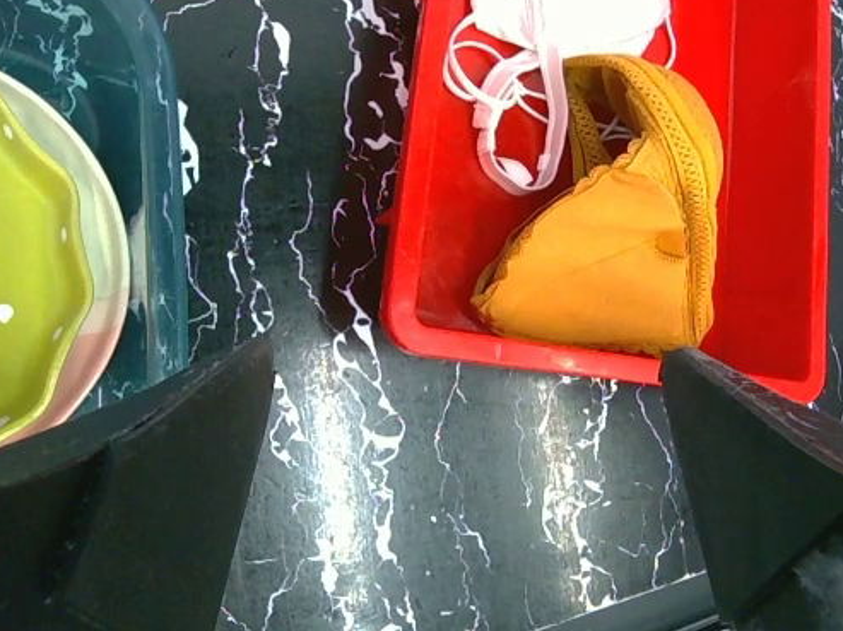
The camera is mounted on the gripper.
If the teal tray at x=135, y=76 must end up exactly halfway across the photo, which way does it travel, left or right?
Options: left | right
right
Sorting detections by x ascending, would the yellow-green plate at x=7, y=247 come before or after an object sitting exactly at the image centre?
Options: before | after
before
Poking the teal tray at x=135, y=76 so it moves toward the image's vertical centre line: right or left side?
Options: right | left
left
